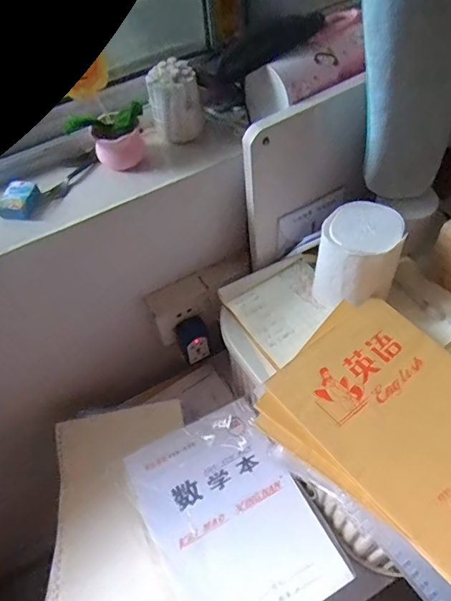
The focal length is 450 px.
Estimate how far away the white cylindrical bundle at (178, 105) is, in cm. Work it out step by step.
Edge pixels: (166, 59), (185, 143)
True size ~ 10.3 cm
Size in pixels = sqrt((185 - 166)**2 + (143 - 59)**2) = 86 px
Distance = focal length * true size / size in pixels = 450 * 10.3 / 86 = 53.9 cm
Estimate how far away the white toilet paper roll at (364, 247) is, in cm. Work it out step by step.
Edge pixels: (358, 201), (358, 304)
True size ~ 12.7 cm
Size in pixels = 304 - 201 = 103 px
Distance = focal length * true size / size in pixels = 450 * 12.7 / 103 = 55.5 cm
